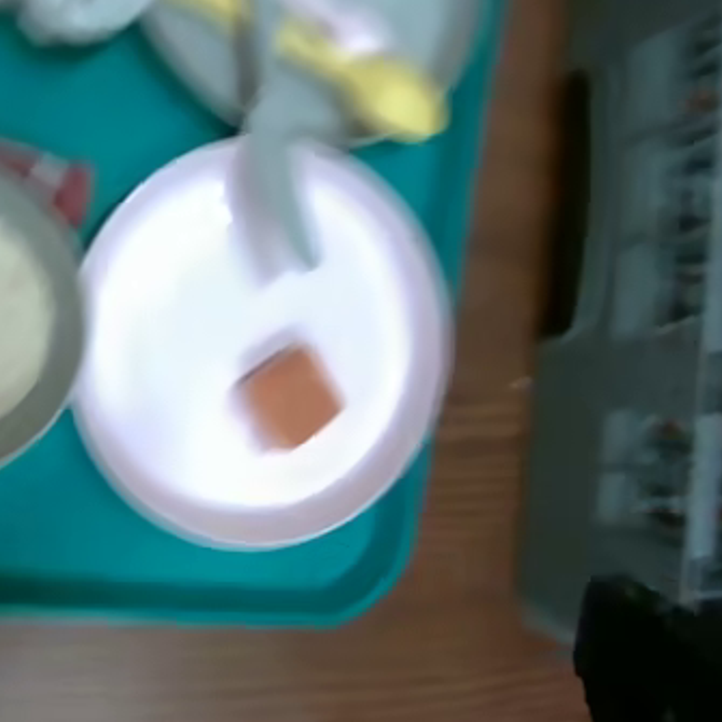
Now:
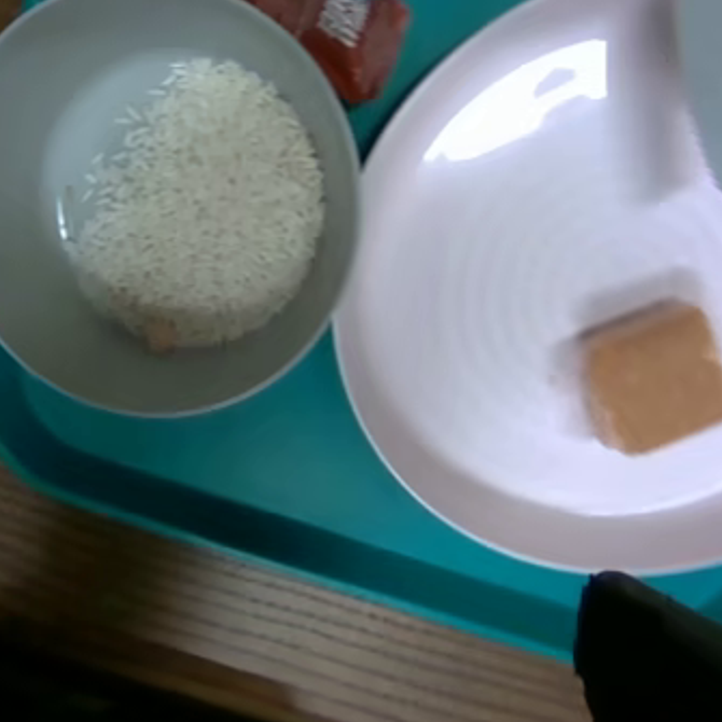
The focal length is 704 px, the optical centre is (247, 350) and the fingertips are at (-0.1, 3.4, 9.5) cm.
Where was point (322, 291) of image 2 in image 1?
[62, 371]
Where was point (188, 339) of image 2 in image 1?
out of view
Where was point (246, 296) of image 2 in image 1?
out of view
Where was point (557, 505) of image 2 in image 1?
[253, 504]
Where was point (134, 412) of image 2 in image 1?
out of view
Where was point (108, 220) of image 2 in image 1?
out of view
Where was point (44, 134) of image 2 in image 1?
out of view
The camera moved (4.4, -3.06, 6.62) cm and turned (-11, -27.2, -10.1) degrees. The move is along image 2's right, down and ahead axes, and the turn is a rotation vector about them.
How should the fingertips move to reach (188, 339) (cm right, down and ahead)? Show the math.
Same point in image 1: out of view, so can't triangulate
Estimated depth ≈ 24.3 cm
Right of the camera = (x − centre x) × depth ÷ focal length = (188 − 247) × 24.3 ÷ 704 = -2.0 cm
Down from the camera = (y − centre y) × depth ÷ focal length = (339 − 350) × 24.3 ÷ 704 = -0.4 cm
Offset = (right, down, depth) − fingertips = (-2.0, -0.4, 24.3) − (-0.1, 3.4, 9.5) = (-1.9, -3.8, 14.8) cm
Would the fingertips close on that exact spot? no
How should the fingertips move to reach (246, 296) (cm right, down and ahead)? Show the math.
Same point in image 1: out of view, so can't triangulate
Estimated depth ≈ 23.6 cm
Right of the camera = (x − centre x) × depth ÷ focal length = (246 − 247) × 23.6 ÷ 704 = 0.0 cm
Down from the camera = (y − centre y) × depth ÷ focal length = (296 − 350) × 23.6 ÷ 704 = -1.8 cm
Offset = (right, down, depth) − fingertips = (0.0, -1.8, 23.6) − (-0.1, 3.4, 9.5) = (0.1, -5.2, 14.1) cm
Would the fingertips close on that exact spot? no
